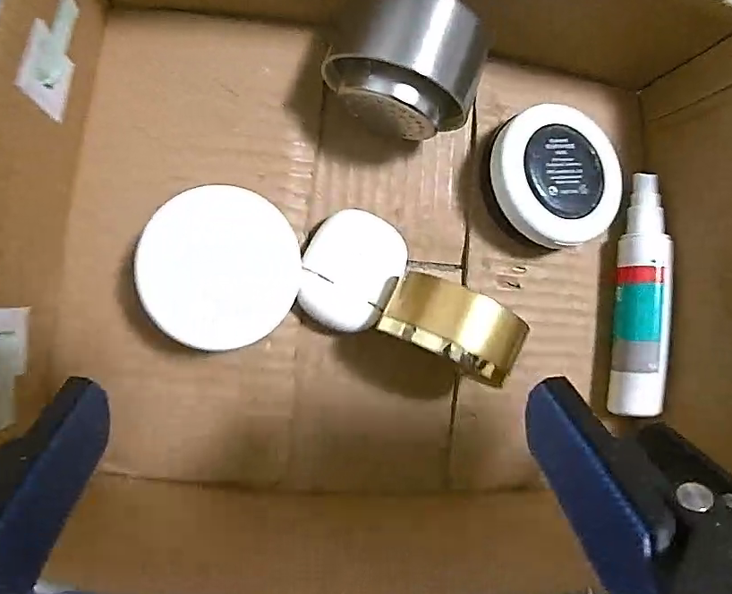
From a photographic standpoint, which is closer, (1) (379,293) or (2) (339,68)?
(2) (339,68)

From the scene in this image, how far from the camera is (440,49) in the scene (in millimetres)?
206

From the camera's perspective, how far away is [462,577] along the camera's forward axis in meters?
0.18

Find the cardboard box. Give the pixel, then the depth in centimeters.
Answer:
(310, 548), 19.4 centimeters

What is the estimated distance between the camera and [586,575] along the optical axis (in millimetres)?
175

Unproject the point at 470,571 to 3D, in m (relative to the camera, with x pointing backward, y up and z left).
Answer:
(-0.184, -0.102, -0.040)

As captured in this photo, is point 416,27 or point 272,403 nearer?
point 416,27

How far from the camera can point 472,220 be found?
27.7 centimetres

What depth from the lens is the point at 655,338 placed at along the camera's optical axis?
10.33 inches

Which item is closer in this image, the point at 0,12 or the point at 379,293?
the point at 0,12

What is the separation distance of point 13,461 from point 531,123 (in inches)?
9.98

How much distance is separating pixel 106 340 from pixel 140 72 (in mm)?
132

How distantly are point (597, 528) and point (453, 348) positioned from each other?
0.446ft

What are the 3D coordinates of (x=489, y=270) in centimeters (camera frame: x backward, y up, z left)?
(-27.8, 1.3, -6.3)

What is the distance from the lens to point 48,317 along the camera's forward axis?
22.1cm

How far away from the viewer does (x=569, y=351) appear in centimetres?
28.8

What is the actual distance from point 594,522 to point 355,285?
17.1 centimetres

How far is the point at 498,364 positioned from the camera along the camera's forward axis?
0.744 ft
